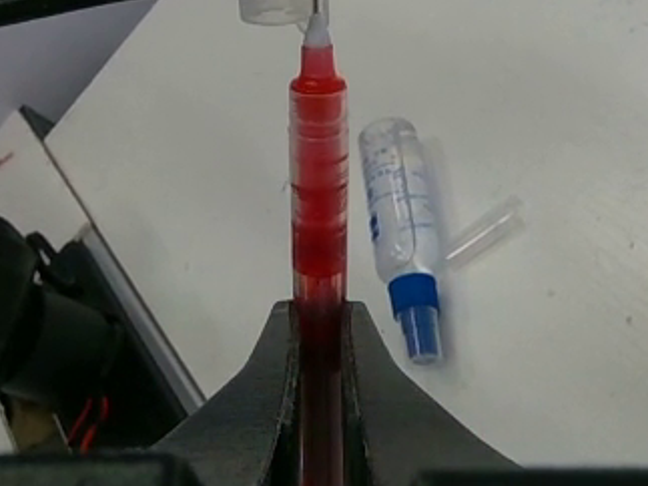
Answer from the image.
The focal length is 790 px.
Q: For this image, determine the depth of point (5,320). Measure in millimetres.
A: About 400 mm
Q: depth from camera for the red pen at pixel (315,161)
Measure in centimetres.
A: About 12.5 cm
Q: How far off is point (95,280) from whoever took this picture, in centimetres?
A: About 52.0 cm
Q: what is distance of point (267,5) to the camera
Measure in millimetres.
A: About 114 mm
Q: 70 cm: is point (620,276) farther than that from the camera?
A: No
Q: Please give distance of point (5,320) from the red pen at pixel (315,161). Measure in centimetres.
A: About 32.2 cm
